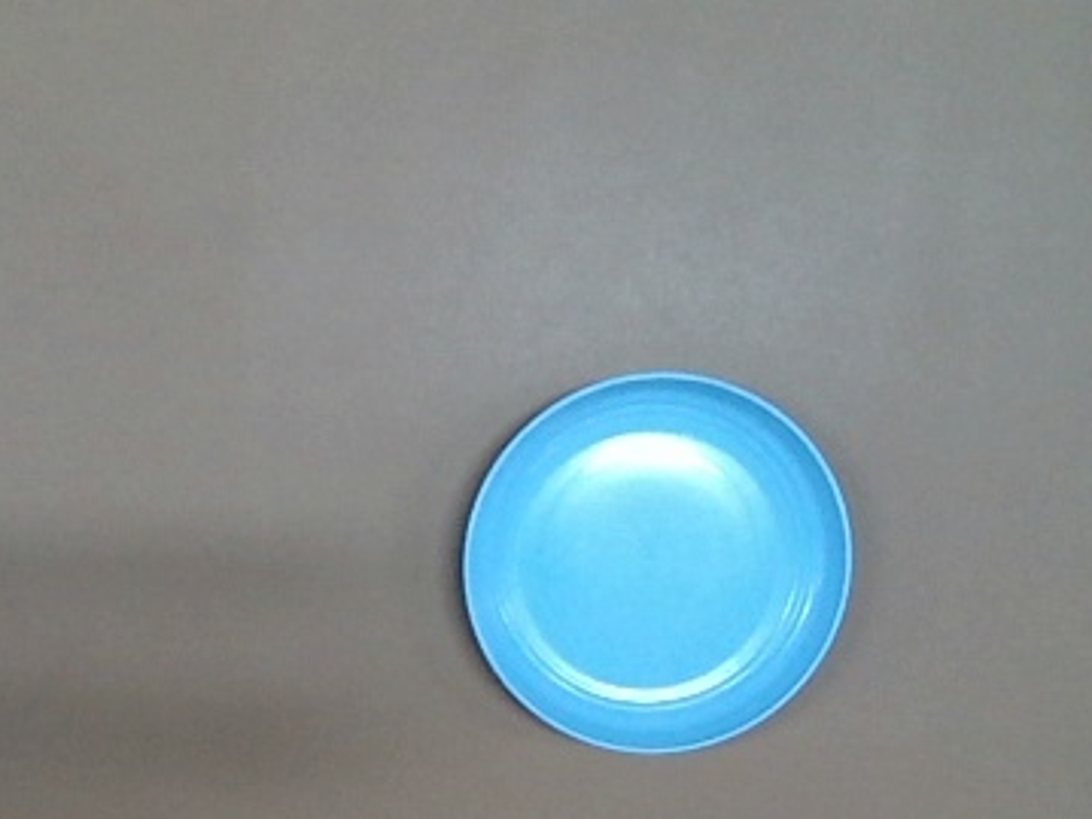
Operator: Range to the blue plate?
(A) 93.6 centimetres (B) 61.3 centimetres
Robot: B
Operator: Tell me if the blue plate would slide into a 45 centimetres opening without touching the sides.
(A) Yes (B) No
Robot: A
